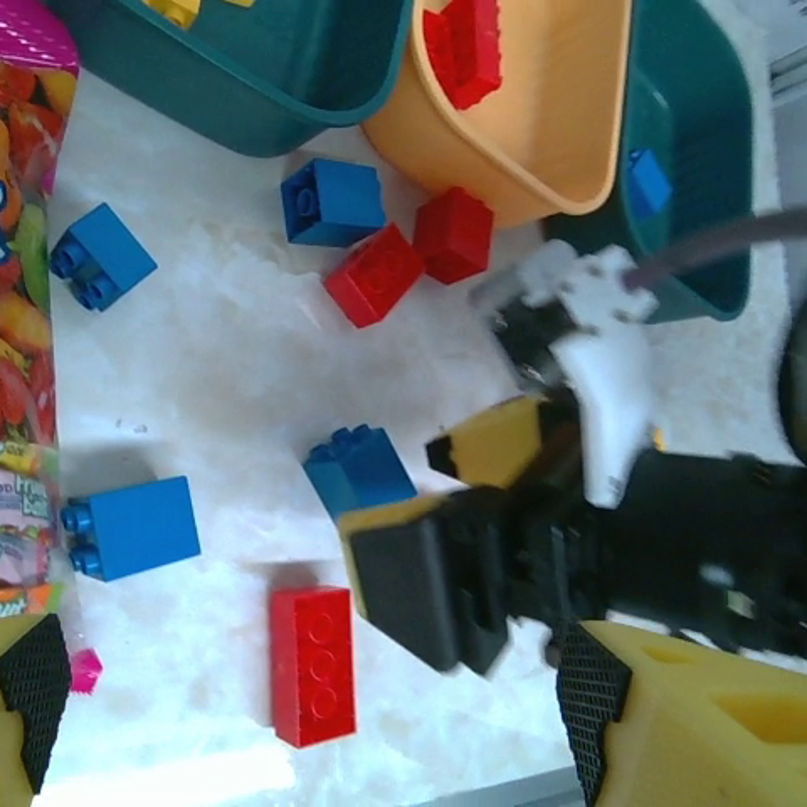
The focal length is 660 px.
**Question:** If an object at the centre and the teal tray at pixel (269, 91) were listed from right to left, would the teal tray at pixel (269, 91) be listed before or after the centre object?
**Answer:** After.

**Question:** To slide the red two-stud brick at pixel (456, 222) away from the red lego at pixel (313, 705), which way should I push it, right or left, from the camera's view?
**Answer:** Right.

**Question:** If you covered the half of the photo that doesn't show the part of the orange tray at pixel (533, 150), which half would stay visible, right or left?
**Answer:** Right.

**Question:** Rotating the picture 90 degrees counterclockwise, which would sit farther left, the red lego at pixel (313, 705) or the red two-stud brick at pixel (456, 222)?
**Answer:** The red two-stud brick.

